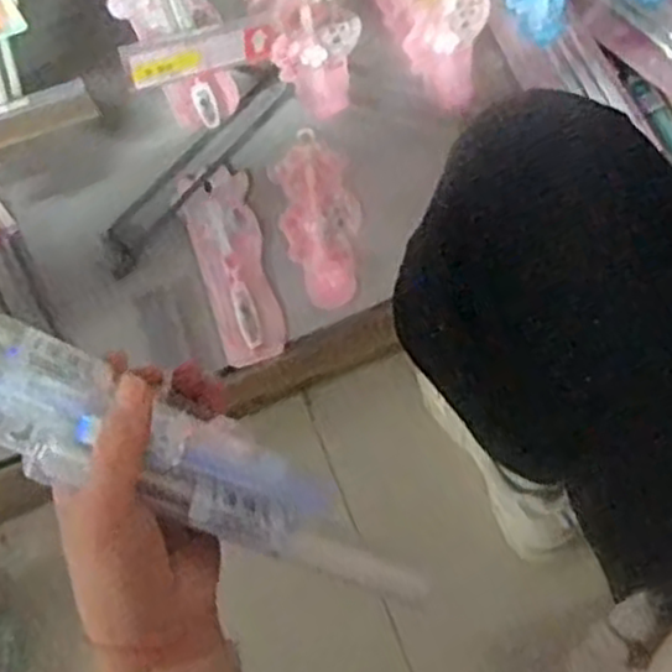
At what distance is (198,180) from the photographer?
0.91 metres

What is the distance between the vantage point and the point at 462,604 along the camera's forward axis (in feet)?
3.00

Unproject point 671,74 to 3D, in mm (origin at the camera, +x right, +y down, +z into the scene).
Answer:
(343, -267, 881)

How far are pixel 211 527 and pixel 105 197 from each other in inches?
23.75

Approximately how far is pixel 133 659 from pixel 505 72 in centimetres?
68.8

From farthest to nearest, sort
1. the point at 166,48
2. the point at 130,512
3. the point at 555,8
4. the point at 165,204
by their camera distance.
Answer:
the point at 165,204 → the point at 555,8 → the point at 166,48 → the point at 130,512

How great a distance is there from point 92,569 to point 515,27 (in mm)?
685

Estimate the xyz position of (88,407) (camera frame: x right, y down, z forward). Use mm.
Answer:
(-111, 31, 412)

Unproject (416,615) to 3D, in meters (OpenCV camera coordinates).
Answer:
(0.080, 0.272, 0.895)

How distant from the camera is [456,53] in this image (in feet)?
2.50

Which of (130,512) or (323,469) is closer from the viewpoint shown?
(130,512)

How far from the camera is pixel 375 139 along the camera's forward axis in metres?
0.93

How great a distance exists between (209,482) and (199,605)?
2.07 inches

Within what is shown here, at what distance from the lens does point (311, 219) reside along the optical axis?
0.89m

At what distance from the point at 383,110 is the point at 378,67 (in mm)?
50

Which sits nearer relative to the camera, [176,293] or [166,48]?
[166,48]

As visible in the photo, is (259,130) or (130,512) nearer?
(130,512)

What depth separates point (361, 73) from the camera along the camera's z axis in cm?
95.0

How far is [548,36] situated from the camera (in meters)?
0.82

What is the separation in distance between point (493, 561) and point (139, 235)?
19.39 inches

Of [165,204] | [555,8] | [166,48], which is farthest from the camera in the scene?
[165,204]

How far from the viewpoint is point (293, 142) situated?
909 millimetres

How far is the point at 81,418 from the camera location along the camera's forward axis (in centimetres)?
41.0
